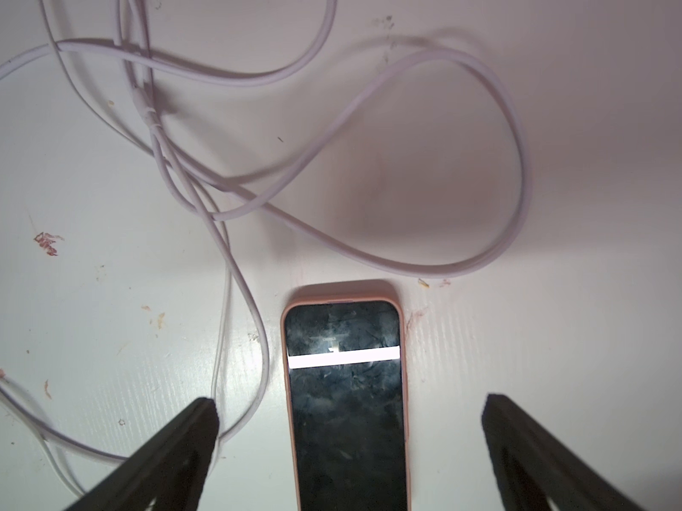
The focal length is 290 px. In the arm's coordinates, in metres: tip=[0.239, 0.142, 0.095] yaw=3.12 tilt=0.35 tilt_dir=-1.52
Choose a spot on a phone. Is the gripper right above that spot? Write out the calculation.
Phone: at (344, 360)
Going straight down, the gripper lands at: (352, 326)
Offset right in the image ≈ -0.006 m
Offset up in the image ≈ -0.021 m
Image right, in the arm's axes = (cos(yaw), sin(yaw)) = (cos(3.12), sin(3.12)) = (-1.000, 0.022)
Image up, in the arm's axes = (-sin(yaw), cos(yaw)) = (-0.022, -1.000)
Move = offset right * image right + offset up * image up = -0.006 * (-1.000, 0.022) + (-0.021) * (-0.022, -1.000) = (0.006, 0.021) m
Target = tip + move = (0.239, 0.142) + (0.006, 0.021) = (0.245, 0.163) m
Distance to move = sqrt(0.006^2 + 0.021^2) = 0.022 m
Lined up (within 0.02 m)? 0.022 >= 0.02, so no
